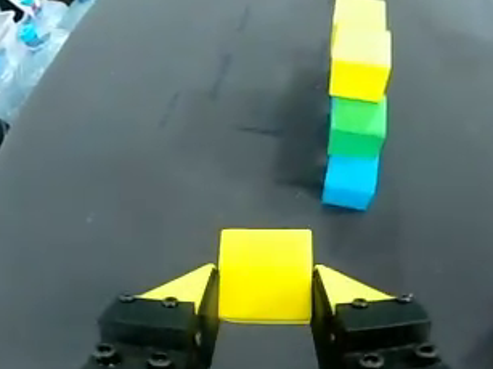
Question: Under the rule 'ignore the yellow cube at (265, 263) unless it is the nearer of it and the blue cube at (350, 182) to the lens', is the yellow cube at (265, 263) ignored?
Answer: no

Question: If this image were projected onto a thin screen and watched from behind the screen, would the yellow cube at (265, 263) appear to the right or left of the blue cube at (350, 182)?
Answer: right

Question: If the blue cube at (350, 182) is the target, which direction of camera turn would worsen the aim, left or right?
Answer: left

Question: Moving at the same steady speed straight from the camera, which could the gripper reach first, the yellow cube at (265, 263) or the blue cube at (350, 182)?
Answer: the yellow cube

